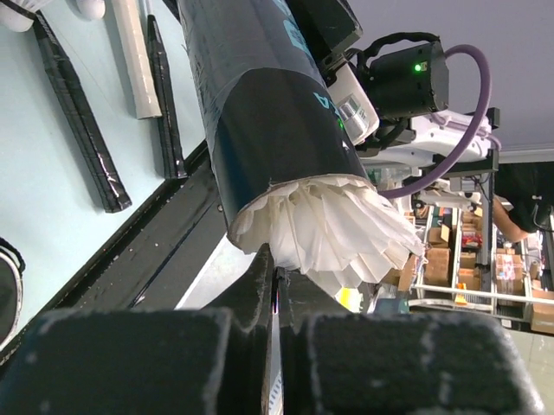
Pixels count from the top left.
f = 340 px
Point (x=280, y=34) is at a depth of sixteen centimetres.
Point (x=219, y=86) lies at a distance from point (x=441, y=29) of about sixty-four centimetres.
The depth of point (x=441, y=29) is sixty-two centimetres.
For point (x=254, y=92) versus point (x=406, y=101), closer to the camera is point (x=254, y=92).
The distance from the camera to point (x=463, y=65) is sixty-five centimetres.
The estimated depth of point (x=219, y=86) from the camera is fifteen centimetres.
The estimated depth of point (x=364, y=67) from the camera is thirty centimetres.
